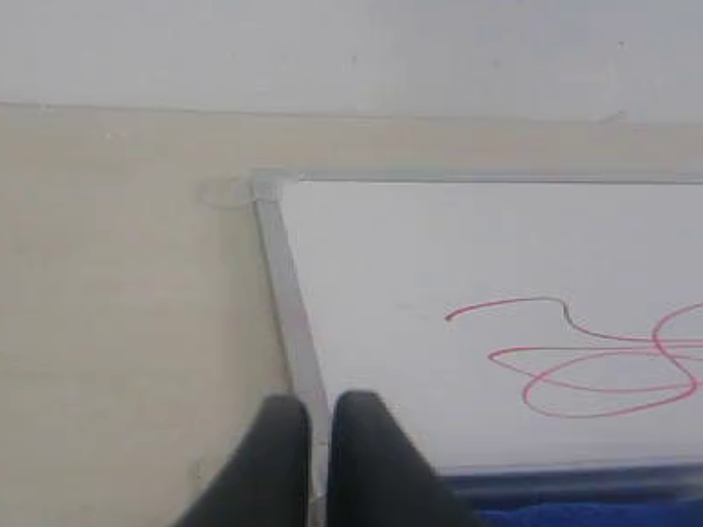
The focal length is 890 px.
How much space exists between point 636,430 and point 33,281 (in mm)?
307

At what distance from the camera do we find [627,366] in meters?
0.441

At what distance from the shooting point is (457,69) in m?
0.698

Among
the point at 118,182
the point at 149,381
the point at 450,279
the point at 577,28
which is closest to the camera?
the point at 149,381

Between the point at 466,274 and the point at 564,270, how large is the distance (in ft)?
0.191

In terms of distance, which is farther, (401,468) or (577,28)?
(577,28)

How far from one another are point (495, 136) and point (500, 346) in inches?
11.62

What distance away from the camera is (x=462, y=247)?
0.524 m

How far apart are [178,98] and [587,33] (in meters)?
0.319

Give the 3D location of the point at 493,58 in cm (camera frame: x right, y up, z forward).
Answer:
(11.0, 15.9, 69.9)

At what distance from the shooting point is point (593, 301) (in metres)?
0.485

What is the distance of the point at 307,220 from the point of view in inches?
21.13

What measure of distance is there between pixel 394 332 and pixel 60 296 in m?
0.173

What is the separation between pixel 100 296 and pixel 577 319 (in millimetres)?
249

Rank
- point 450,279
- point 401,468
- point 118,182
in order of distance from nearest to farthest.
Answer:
point 401,468
point 450,279
point 118,182

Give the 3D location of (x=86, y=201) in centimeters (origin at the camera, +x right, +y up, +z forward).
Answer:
(-16.3, 3.8, 54.2)

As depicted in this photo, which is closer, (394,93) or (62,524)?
(62,524)

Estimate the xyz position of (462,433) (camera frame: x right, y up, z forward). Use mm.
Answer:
(48, -74, 387)

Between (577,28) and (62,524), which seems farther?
(577,28)

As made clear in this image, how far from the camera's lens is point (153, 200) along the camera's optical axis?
0.552 meters

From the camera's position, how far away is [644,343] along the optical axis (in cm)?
45.8

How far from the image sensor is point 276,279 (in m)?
0.472

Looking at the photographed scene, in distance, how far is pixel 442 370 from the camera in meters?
0.423
